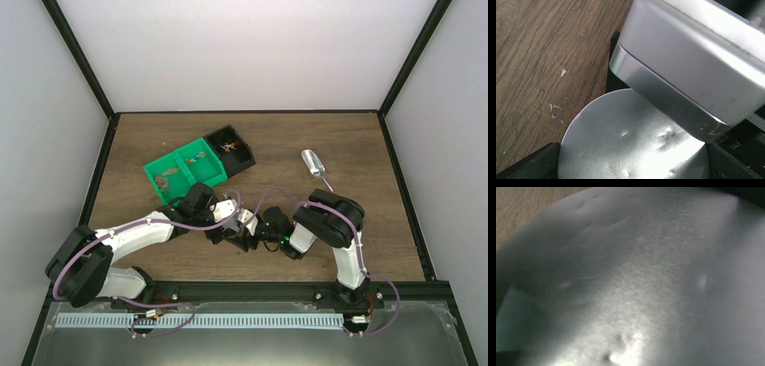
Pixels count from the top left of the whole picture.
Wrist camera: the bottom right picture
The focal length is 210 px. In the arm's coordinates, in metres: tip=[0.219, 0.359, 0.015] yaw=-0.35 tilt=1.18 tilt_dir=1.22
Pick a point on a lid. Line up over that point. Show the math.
Lid: at (649, 294)
Going straight down, the gripper lands at: (651, 359)
Gap right in the image ≈ -0.001 m
Gap up in the image ≈ -0.012 m (measured parallel to the ground, though from here the point appears above the landing spot)
Image right, in the arm's axes = (cos(yaw), sin(yaw)) = (cos(-0.35), sin(-0.35)) = (0.939, -0.343)
Image up, in the arm's axes = (-sin(yaw), cos(yaw)) = (0.343, 0.939)
Move = gap right × image right + gap up × image up = -0.001 × (0.939, -0.343) + (-0.012) × (0.343, 0.939) = (-0.005, -0.011) m
Goal = tip + move = (0.219, 0.359) + (-0.005, -0.011) = (0.214, 0.348) m
Length of the move = √((-0.005)² + (-0.011)²) = 0.012 m
Already lined up (within 0.02 m)? 0.012 < 0.02, so yes
